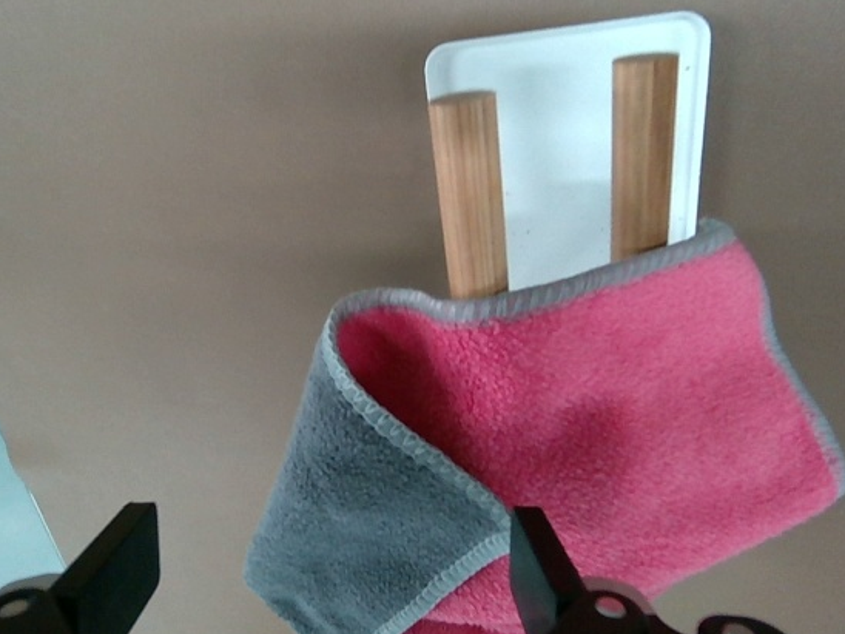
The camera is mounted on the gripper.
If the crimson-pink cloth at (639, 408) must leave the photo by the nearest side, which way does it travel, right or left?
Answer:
right
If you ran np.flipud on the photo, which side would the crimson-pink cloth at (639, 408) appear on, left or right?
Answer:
right
